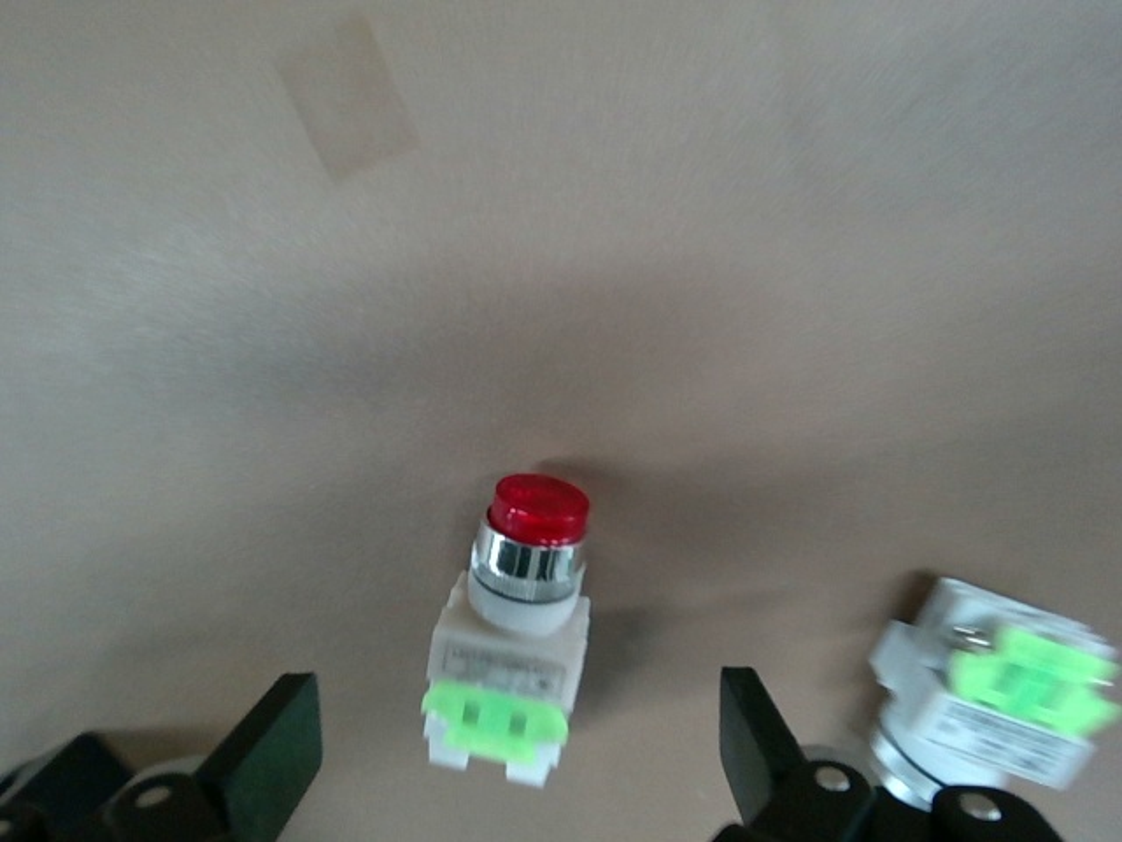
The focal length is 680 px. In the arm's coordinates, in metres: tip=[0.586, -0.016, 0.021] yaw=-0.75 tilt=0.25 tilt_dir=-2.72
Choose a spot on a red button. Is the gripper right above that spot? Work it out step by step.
Red button: pixel (518, 635)
Going straight down, the gripper lands at: (524, 682)
Offset right in the image ≈ -0.001 m
Offset up in the image ≈ 0.011 m
Image right, in the arm's axes = (cos(yaw), sin(yaw)) = (cos(-0.75), sin(-0.75)) = (0.732, -0.682)
Image up, in the arm's axes = (-sin(yaw), cos(yaw)) = (0.682, 0.732)
Move = offset right · image right + offset up · image up = -0.001 · (0.732, -0.682) + 0.011 · (0.682, 0.732) = (0.007, 0.009) m
New position = tip + move = (0.586, -0.016) + (0.007, 0.009) = (0.593, -0.007) m
Distance to move = √(0.007² + 0.009²) = 0.011 m
Lined up (within 0.02 m)? 0.011 < 0.02, so yes
